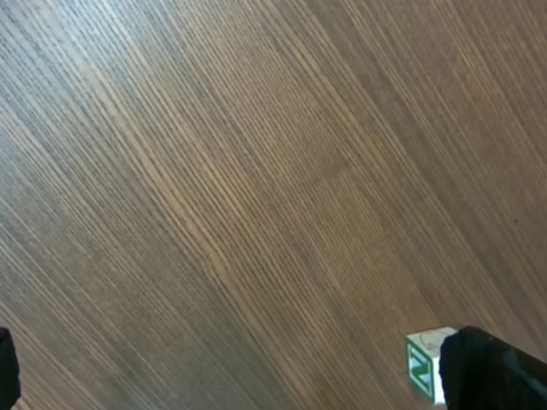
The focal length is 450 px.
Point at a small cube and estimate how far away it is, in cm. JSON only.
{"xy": [421, 343], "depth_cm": 26.4}
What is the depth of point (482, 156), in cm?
26.8
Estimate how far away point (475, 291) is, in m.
0.280
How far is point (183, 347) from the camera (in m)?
0.254
